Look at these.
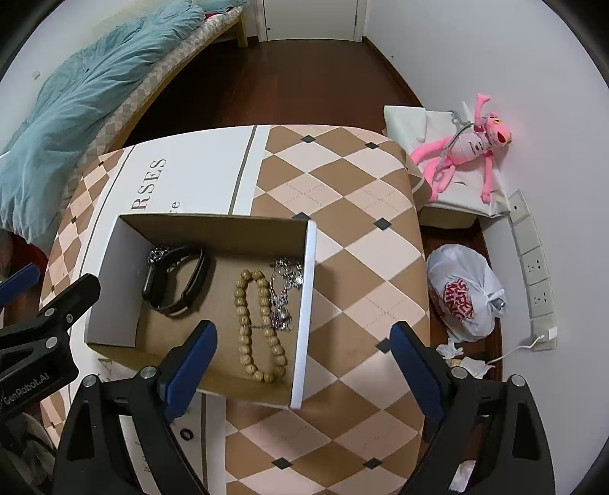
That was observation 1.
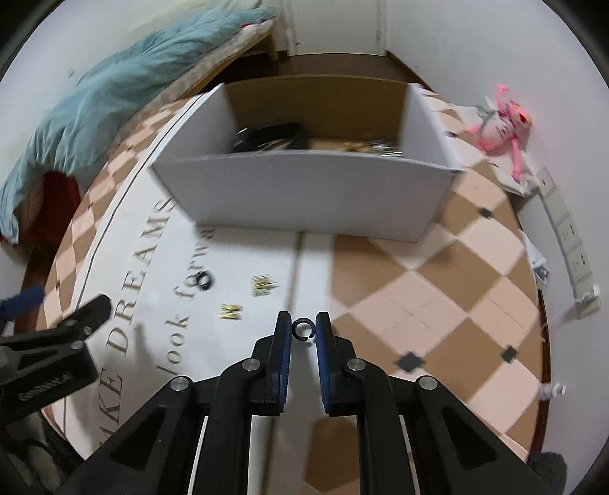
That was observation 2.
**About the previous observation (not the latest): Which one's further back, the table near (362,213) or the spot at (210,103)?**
The spot at (210,103) sits farther back.

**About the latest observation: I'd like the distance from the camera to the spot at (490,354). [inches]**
The spot at (490,354) sits about 4 inches away.

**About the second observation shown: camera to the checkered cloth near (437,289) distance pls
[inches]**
It's 5 inches away.

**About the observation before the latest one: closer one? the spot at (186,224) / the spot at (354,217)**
The spot at (186,224), I think.

